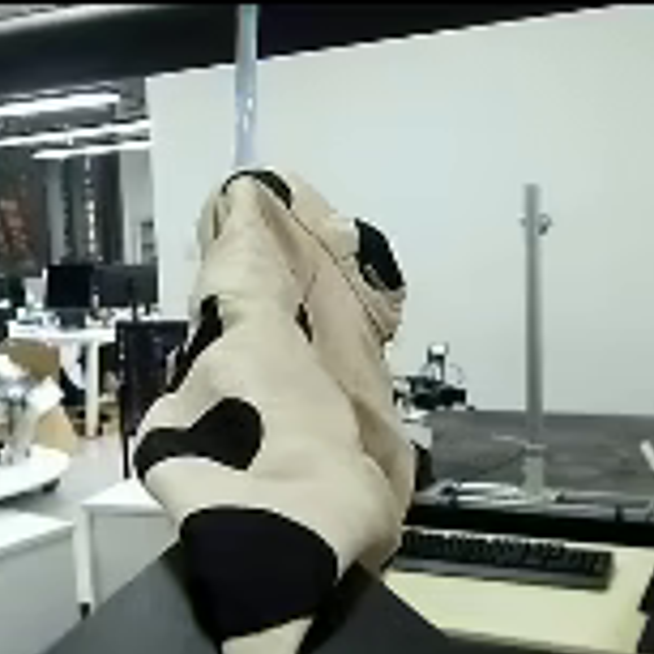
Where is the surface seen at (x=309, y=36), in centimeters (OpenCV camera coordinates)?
(-0.7, -11.3, 39.6)

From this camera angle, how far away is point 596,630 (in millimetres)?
1773

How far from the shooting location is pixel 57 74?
17.17 inches

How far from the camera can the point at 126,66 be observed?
1.396 feet

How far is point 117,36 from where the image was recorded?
1.365 ft

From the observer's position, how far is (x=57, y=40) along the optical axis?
42.3 centimetres

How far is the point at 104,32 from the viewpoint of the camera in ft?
1.366

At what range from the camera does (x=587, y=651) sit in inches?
66.52

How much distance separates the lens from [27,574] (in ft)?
8.767

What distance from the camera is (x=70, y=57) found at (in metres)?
0.428
